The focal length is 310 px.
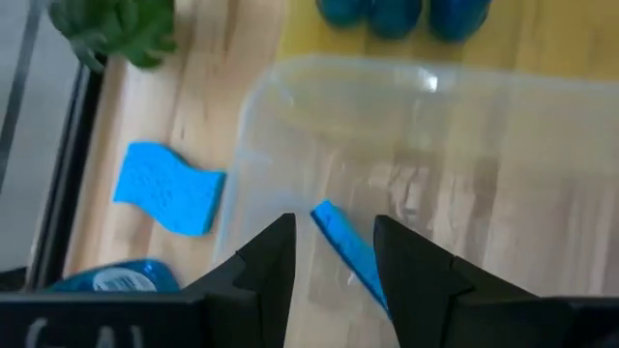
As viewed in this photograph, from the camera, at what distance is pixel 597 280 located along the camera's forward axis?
24.6 centimetres

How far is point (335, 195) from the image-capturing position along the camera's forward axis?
28.8 centimetres

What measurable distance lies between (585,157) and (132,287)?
390mm

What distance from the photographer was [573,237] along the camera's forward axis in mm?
251

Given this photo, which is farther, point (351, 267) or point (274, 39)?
point (274, 39)

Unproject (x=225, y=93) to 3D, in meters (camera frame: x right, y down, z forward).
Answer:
(-0.086, -0.084, 0.314)

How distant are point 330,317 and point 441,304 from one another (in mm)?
240

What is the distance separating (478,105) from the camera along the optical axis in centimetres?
27.1

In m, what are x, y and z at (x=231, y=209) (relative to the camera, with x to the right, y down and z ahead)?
(-0.078, 0.032, 0.305)

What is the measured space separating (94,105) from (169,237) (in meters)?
0.167

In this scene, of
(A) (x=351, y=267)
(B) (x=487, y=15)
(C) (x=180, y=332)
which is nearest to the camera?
(C) (x=180, y=332)

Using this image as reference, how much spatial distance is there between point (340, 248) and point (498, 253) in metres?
0.146

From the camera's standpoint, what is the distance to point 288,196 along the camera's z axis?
29.6 centimetres

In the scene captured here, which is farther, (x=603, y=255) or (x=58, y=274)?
(x=58, y=274)

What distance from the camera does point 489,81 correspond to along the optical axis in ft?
0.887

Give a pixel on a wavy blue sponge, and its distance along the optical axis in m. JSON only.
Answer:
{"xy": [350, 253], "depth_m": 0.209}

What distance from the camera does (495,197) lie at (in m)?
0.263

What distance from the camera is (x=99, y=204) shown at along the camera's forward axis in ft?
1.080
